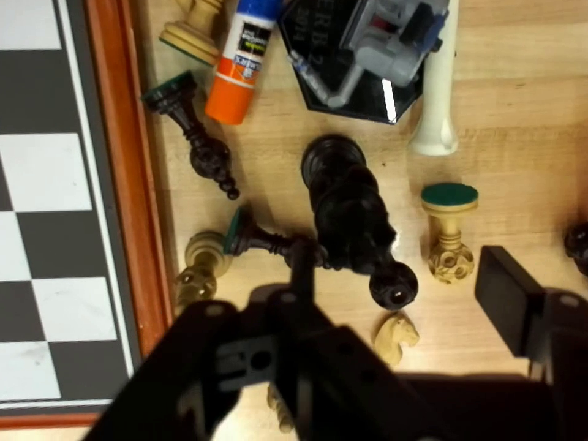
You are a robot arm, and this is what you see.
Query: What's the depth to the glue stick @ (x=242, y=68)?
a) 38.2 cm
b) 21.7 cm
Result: b
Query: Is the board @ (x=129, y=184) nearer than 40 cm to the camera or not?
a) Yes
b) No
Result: a
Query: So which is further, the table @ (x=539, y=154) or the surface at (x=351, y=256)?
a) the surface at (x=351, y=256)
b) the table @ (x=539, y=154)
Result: b
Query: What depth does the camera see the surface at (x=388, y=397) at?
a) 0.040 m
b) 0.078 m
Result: b
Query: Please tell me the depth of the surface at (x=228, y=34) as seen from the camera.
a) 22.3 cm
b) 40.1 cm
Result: a
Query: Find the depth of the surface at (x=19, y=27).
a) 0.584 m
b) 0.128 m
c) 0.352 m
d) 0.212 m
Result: d
